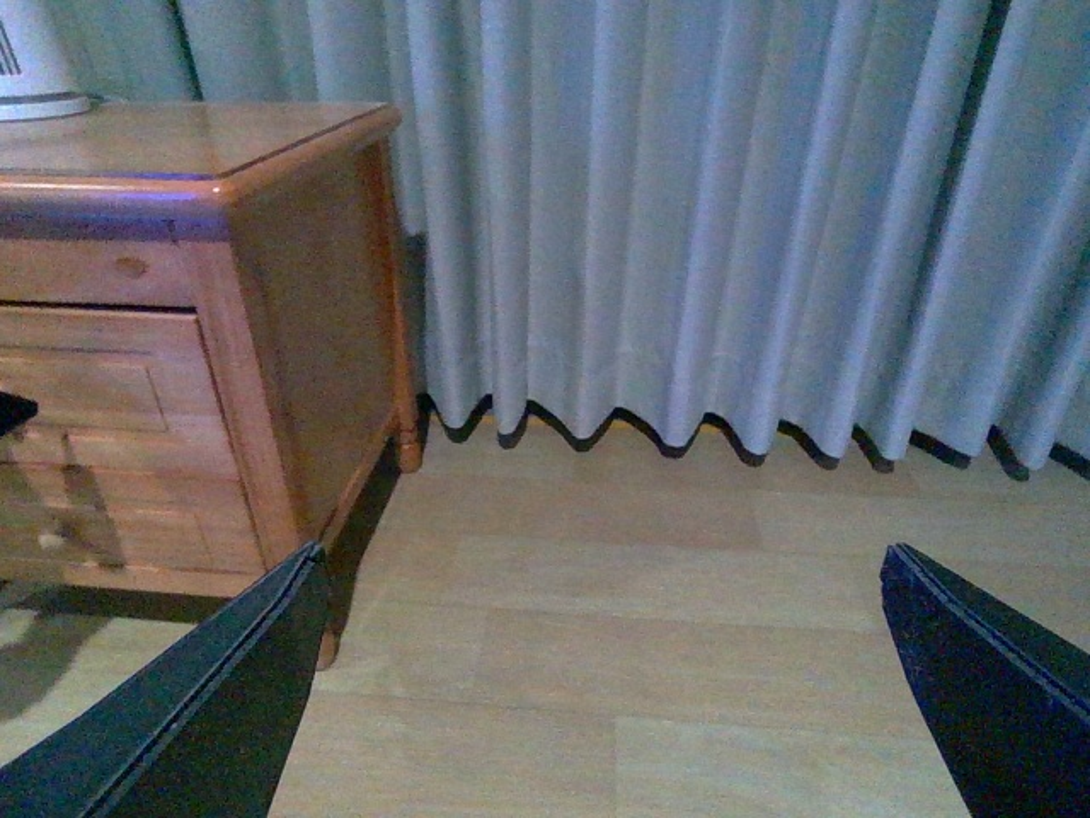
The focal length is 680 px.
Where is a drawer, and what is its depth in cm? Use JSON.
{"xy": [80, 263], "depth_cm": 48.0}
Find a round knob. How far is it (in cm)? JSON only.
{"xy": [126, 264], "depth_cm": 47.8}
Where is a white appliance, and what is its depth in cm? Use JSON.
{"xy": [36, 75], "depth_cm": 66.4}
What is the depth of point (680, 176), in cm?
87.5
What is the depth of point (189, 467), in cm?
57.3
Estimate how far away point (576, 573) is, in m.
0.85
